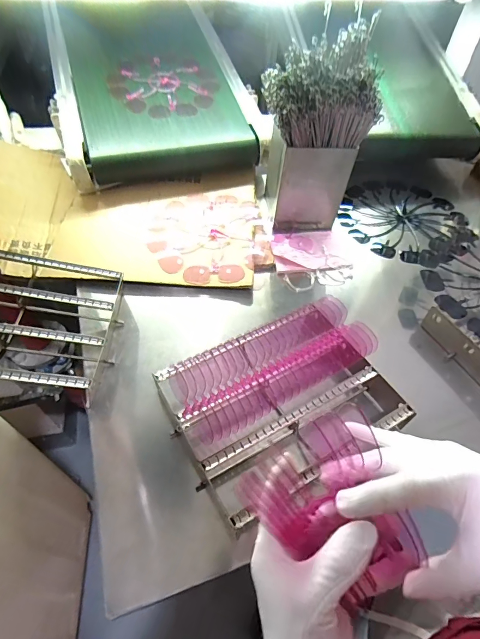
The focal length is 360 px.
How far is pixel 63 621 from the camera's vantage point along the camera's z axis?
2.615ft

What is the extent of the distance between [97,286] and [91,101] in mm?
517

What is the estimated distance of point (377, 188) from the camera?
3.266 feet

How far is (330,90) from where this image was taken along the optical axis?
0.60 m

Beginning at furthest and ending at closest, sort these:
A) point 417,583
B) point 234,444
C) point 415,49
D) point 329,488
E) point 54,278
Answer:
point 415,49, point 54,278, point 234,444, point 329,488, point 417,583

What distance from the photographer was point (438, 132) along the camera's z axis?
0.99 meters

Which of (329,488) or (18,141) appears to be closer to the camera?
(329,488)

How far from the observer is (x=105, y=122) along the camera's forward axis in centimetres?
88.6

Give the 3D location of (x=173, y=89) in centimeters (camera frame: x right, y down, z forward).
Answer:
(-17.1, -59.4, 94.6)

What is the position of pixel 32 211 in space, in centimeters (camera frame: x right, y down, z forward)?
(-45.9, -23.9, 80.7)

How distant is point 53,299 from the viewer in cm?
59.9

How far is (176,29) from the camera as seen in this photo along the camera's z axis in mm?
981

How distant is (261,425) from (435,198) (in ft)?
2.85

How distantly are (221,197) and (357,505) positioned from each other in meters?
0.79

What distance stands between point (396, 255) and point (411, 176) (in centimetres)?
33.2

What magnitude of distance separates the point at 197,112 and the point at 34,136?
0.45m

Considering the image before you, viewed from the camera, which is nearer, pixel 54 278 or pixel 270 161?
pixel 54 278

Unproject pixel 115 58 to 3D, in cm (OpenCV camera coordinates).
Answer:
(-33.5, -70.6, 99.3)

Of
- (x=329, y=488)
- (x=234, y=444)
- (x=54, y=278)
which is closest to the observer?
(x=329, y=488)

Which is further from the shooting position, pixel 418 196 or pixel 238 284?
pixel 418 196

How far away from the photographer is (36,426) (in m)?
1.13

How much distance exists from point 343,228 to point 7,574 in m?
0.99

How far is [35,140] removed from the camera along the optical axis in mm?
977
